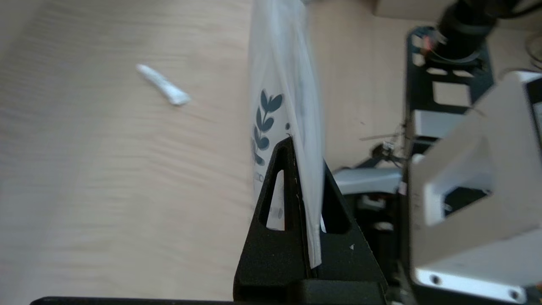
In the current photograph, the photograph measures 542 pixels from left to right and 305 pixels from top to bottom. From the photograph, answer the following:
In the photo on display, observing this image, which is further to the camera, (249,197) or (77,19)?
(77,19)

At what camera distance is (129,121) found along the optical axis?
0.298 meters

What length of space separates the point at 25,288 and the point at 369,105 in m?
1.240

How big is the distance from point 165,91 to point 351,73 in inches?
45.85

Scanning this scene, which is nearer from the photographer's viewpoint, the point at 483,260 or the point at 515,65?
the point at 483,260

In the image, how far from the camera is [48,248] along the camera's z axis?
240 millimetres

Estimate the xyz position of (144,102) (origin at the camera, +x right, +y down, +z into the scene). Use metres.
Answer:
(-0.144, -0.060, 0.310)

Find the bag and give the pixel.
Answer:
[281, 85]

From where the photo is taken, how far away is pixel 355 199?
2.695 ft

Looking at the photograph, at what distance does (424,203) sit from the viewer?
0.390m

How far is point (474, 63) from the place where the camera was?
51.7cm

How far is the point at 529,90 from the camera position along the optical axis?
0.720 feet

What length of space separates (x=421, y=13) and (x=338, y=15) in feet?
1.406

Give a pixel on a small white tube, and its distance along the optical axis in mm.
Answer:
[163, 85], 310 mm

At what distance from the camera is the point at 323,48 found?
4.525 ft

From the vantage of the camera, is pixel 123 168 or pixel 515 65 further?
pixel 515 65

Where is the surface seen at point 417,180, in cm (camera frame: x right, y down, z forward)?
(22.0, 3.8, 42.2)

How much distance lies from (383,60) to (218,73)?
124.9cm

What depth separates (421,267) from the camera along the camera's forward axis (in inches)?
14.69
